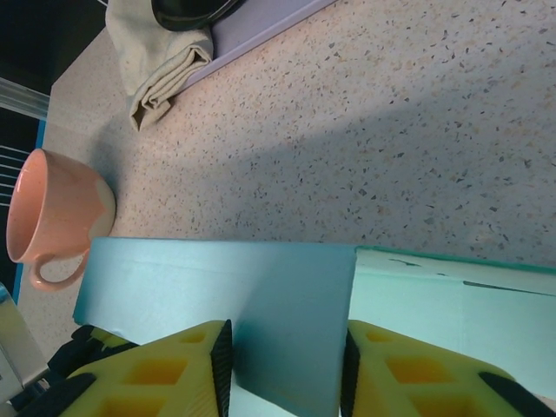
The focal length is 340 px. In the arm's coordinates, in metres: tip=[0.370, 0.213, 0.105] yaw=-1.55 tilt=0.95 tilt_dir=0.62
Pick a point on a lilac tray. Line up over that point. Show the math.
Lilac tray: pixel (259, 19)
Where the gripper would land: (284, 338)
Error right in the image ≈ -0.089 m
Error up in the image ≈ 0.232 m
Image right, in the arm's axes = (cos(yaw), sin(yaw)) = (cos(-1.55), sin(-1.55)) = (0.021, -1.000)
Image up, in the arm's axes = (-sin(yaw), cos(yaw)) = (1.000, 0.021)
Move = error right * image right + error up * image up = -0.089 * (0.021, -1.000) + 0.232 * (1.000, 0.021) = (0.230, 0.094) m
Goal = tip + move = (0.370, 0.213) + (0.230, 0.094) = (0.600, 0.307) m
Length of the move = sqrt(0.230^2 + 0.094^2) = 0.248 m
Lined up already (within 0.02 m)? 0.248 >= 0.02, so no
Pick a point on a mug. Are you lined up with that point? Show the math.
Mug: pixel (62, 206)
Where the gripper would land: (284, 338)
Error right in the image ≈ -0.291 m
Error up in the image ≈ 0.102 m
Image right, in the arm's axes = (cos(yaw), sin(yaw)) = (cos(-1.55), sin(-1.55)) = (0.021, -1.000)
Image up, in the arm's axes = (-sin(yaw), cos(yaw)) = (1.000, 0.021)
Move = error right * image right + error up * image up = -0.291 * (0.021, -1.000) + 0.102 * (1.000, 0.021) = (0.096, 0.293) m
Goal = tip + move = (0.370, 0.213) + (0.096, 0.293) = (0.466, 0.506) m
Length of the move = sqrt(0.096^2 + 0.293^2) = 0.308 m
Lined up (within 0.02 m)? 0.308 >= 0.02, so no
